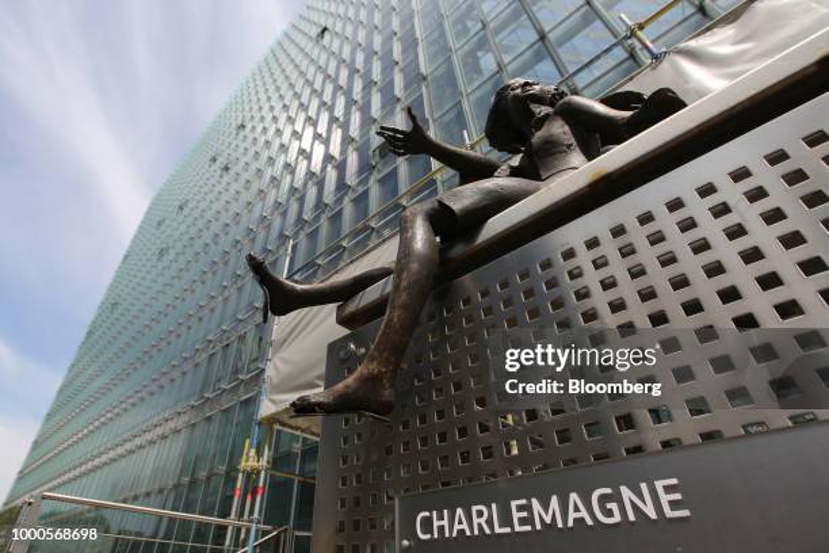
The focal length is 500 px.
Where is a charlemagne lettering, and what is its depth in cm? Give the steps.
Pixel: (556, 511)
Edge pixels: (415, 525), (680, 498)
Size in pixels = √((680 - 415)² + (525 - 498)²) = 266 px
Actual size ≈ 60.0 cm
Distance from the camera = focal length × actual size / size in pixels = 500 × 60.0 / 266 = 112.8 cm
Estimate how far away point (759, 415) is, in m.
1.045
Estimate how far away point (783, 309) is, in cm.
112.1
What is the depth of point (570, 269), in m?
1.482
